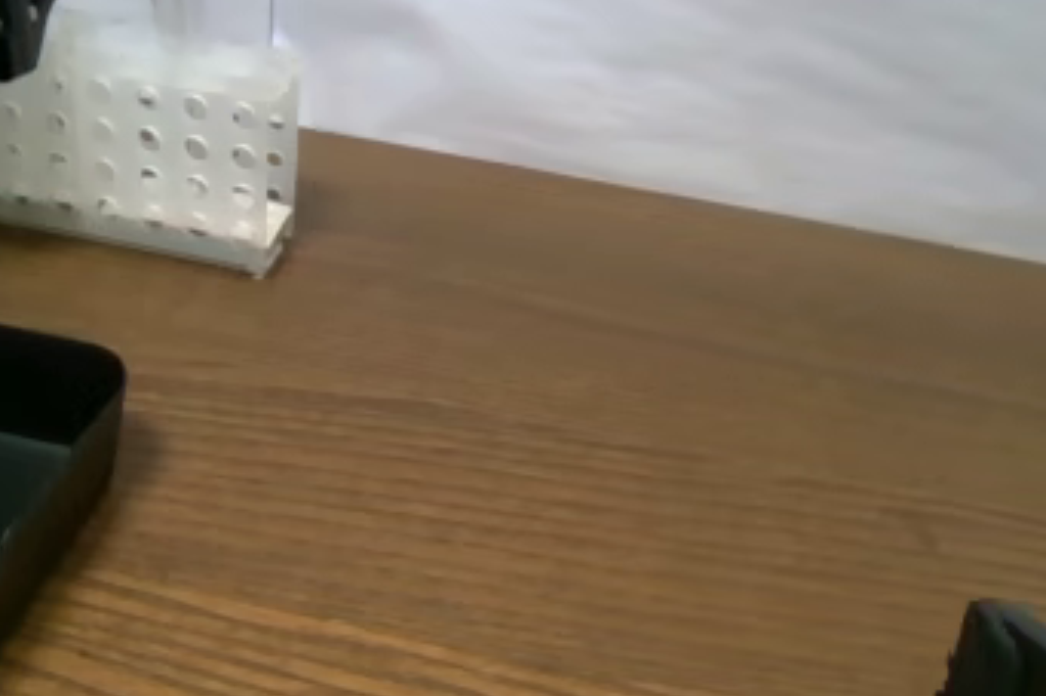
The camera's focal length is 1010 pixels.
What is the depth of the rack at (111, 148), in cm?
48.2
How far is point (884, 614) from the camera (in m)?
0.355
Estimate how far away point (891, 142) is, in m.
0.595
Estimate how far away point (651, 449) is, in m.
0.417
